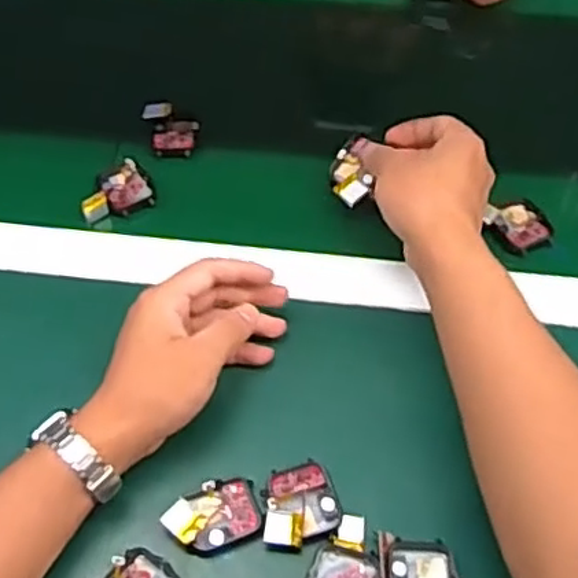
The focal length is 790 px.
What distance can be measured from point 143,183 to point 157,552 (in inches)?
10.54

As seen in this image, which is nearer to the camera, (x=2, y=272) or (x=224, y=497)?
(x=224, y=497)

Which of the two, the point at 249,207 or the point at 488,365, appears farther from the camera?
the point at 249,207

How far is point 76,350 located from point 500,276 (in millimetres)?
300

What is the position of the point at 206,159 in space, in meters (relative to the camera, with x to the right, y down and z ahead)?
(-0.064, -0.100, 0.609)

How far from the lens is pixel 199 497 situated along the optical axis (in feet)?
1.485

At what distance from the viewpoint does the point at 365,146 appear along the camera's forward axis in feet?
1.900

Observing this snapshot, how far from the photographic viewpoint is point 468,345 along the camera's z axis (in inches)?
17.20

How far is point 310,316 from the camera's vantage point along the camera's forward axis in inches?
20.74

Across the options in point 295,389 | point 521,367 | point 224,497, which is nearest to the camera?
point 521,367

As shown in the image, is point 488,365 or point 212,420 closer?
point 488,365

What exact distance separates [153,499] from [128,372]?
80 mm

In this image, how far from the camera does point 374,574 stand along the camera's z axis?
1.412 ft

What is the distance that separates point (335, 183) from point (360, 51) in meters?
0.835

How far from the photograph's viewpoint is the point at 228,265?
0.479m

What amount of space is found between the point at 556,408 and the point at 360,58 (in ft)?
3.478

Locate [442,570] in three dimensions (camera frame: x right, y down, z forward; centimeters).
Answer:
(8.4, 15.5, 44.1)

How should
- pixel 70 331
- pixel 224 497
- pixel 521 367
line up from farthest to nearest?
pixel 70 331, pixel 224 497, pixel 521 367

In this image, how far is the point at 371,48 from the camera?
1.340 m

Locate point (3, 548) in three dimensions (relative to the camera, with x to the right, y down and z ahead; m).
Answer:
(-0.145, 0.132, 0.389)

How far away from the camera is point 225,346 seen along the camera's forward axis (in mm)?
452

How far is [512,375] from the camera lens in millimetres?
411

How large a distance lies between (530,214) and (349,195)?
0.134 m
